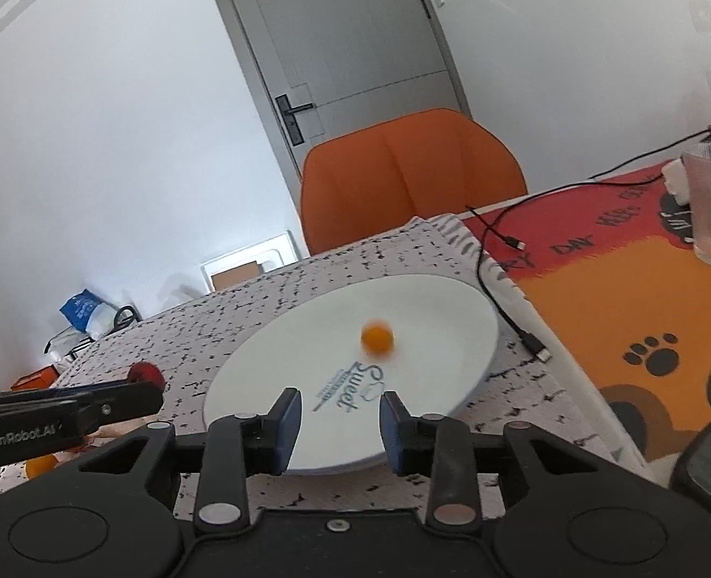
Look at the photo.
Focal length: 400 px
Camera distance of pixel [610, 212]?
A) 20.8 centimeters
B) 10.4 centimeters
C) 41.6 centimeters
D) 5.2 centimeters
C
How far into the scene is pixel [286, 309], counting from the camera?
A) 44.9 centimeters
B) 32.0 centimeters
A
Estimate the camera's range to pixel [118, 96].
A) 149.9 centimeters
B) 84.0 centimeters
A
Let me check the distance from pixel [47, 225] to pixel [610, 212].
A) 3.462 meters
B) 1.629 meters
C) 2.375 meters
C
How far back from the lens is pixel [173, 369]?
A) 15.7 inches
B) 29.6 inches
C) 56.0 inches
A
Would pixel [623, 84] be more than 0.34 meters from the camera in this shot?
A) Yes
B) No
A
